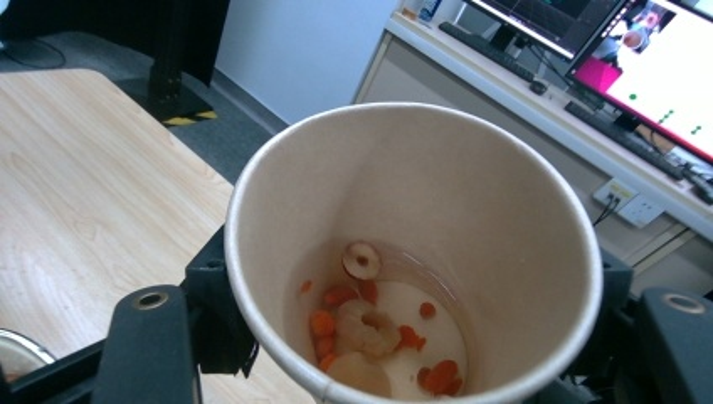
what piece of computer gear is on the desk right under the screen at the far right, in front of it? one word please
keyboard
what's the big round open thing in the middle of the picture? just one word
cup
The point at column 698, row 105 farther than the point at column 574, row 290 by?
Something like 1.191m.
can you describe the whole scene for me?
a gripper is holding a pale paper cup with some orange bits, pale ring-shaped pieces and a little liquid at the bottom. there's a light wooden table on the left, and a desk with two monitors and keyboards at the upper right. the floor looks grey, with a bit of yellow and black striped tape near a dark stand.
